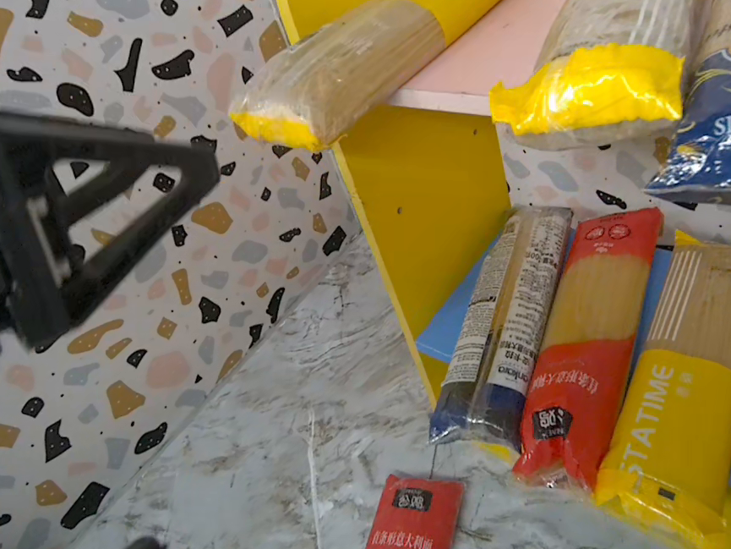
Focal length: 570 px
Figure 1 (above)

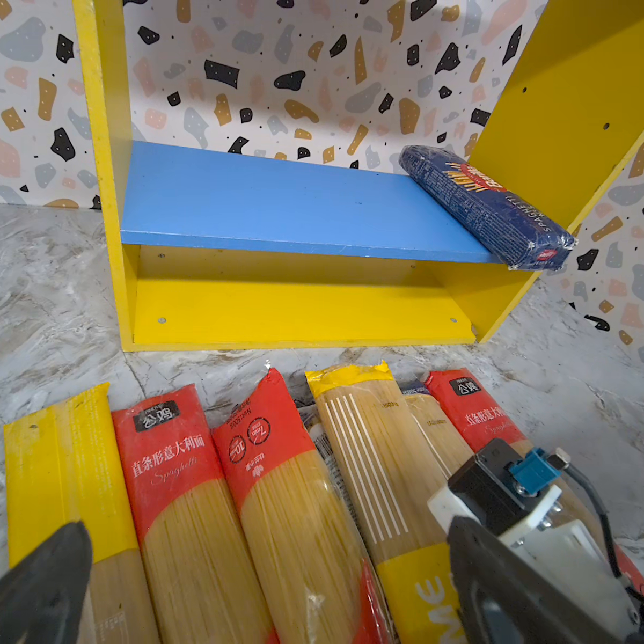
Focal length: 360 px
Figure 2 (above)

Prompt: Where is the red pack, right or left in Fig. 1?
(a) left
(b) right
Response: (b)

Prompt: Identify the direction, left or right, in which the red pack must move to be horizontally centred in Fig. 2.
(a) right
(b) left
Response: (a)

